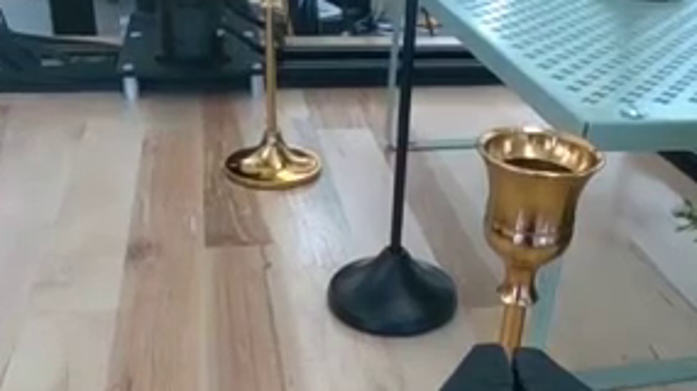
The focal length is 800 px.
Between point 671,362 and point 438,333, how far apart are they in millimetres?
116

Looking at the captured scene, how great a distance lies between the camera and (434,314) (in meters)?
0.399

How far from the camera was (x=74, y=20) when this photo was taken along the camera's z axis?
3.363 feet

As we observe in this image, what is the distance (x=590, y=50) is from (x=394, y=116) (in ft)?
1.014

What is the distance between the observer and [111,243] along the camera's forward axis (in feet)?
1.553

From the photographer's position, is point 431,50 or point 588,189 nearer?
point 588,189

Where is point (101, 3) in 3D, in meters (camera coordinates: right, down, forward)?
(-0.298, -0.233, 1.021)

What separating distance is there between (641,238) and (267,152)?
0.261 metres

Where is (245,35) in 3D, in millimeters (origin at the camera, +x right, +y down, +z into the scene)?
(-90, -144, 739)

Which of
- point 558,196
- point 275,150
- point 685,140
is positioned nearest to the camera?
point 558,196

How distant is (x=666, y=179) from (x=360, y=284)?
11.71 inches

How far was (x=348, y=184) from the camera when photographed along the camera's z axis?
0.556 metres

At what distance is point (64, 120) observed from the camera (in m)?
0.650

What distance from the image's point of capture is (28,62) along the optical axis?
27.55 inches

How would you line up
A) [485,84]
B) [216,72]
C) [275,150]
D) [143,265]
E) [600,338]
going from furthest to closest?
[485,84] > [216,72] > [275,150] > [143,265] > [600,338]

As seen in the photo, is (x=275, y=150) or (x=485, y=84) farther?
(x=485, y=84)

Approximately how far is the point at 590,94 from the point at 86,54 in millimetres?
531

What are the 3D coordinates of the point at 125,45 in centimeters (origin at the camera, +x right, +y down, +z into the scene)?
(-19.5, -13.3, 73.8)

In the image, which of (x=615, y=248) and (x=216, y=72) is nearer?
(x=615, y=248)

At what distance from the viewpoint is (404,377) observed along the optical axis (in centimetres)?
36.3

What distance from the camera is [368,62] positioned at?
2.532ft

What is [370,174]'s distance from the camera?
1.869 feet

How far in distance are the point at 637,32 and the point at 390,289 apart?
0.191m
